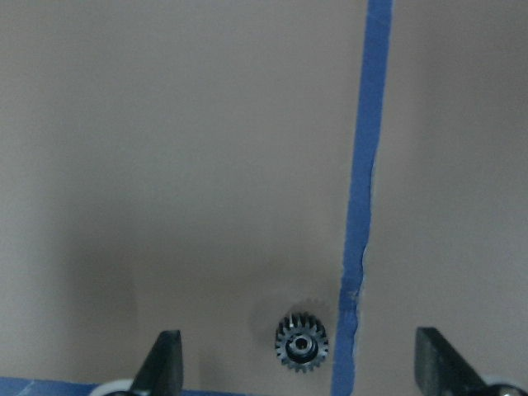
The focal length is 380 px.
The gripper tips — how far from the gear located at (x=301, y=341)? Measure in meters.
approx 0.004 m
